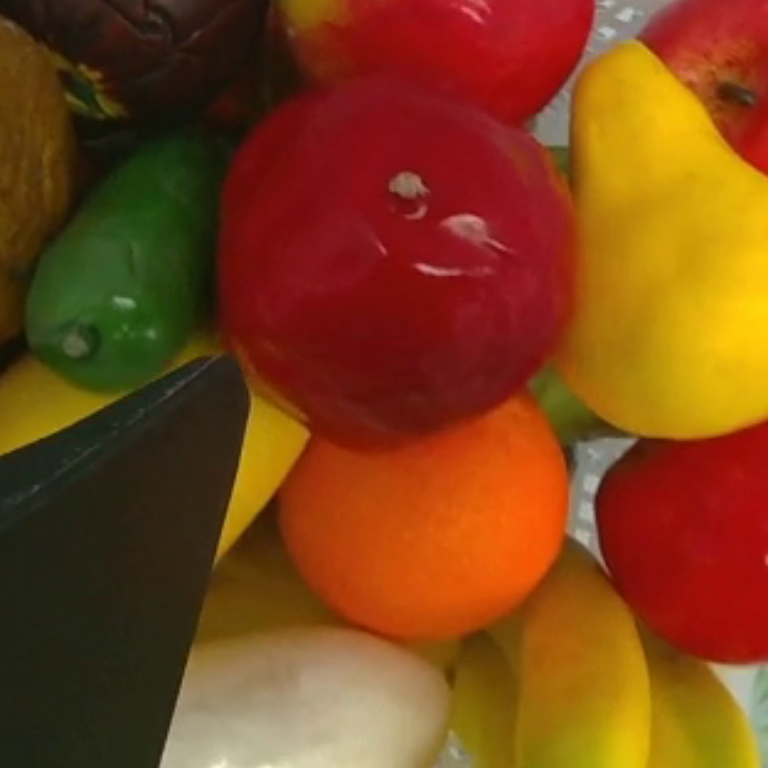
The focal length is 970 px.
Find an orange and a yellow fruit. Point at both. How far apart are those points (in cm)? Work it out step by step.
Orange: at (424, 537), depth ~ 22.0 cm
Yellow fruit: at (710, 274), depth ~ 19.6 cm
Difference in the image plane ~ 8.5 cm
Depth difference = 22.0 - 19.6 = 2.4 cm
Distance = sqrt(difference in the image plane**2 + depth difference**2) = sqrt(8.5**2 + 2.4**2) = 8.8 cm
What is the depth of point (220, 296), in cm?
17.7
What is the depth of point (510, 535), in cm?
22.7
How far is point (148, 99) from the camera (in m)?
0.213
